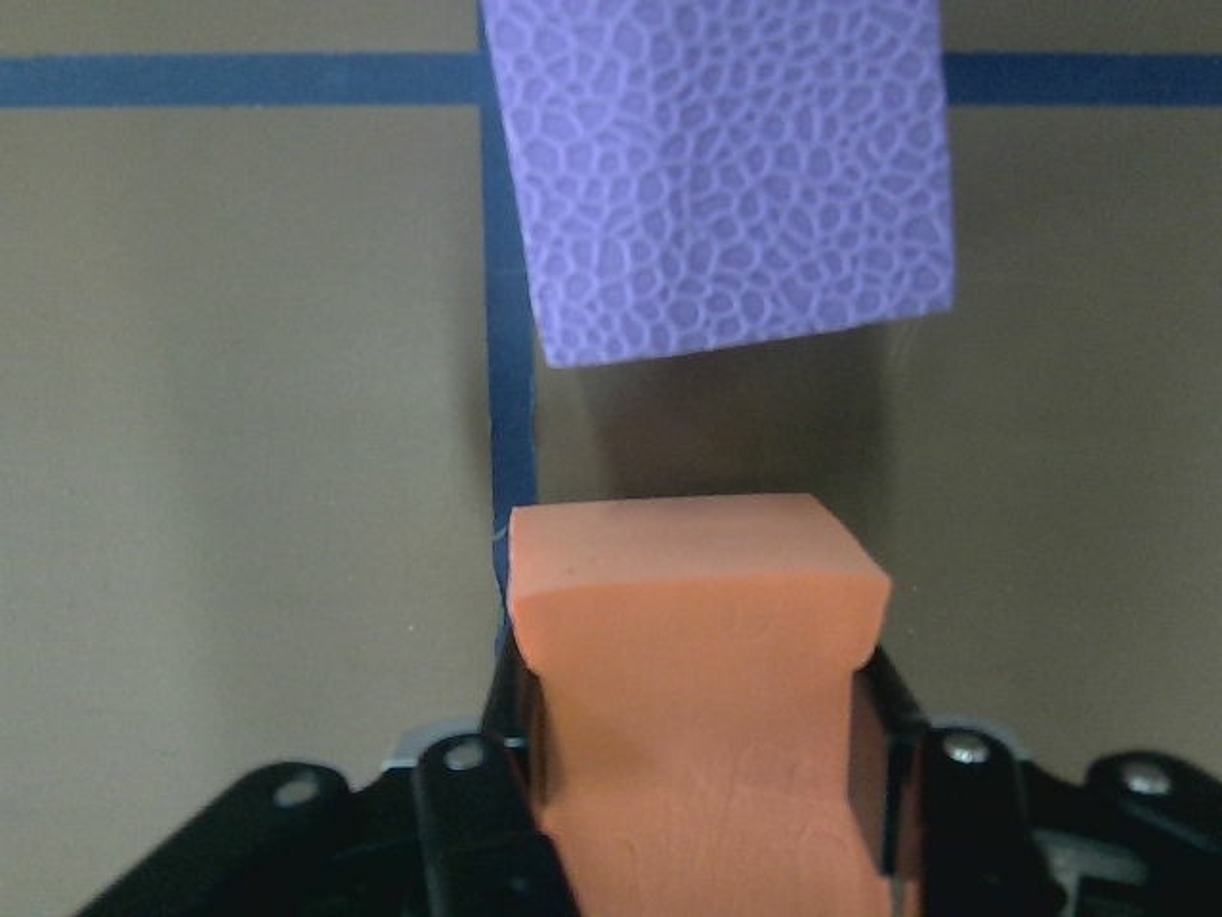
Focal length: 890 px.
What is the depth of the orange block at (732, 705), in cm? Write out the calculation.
Physical size ≈ 4.7 cm
Edge pixels: (545, 705), (848, 705)
Apparent size = 848 - 545 = 303 px
Distance from the camera = focal length * physical size / apparent size = 890 * 4.7 / 303 = 13.8 cm
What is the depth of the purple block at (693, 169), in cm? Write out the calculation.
Physical size ≈ 5.7 cm
Edge pixels: (517, 184), (945, 150)
Apparent size = sqrt((945 - 517)^2 + (184 - 150)^2) = 429 px
Distance from the camera = focal length * physical size / apparent size = 890 * 5.7 / 429 = 11.8 cm
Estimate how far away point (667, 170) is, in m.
0.119
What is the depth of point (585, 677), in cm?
13.7
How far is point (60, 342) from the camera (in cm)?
19.1
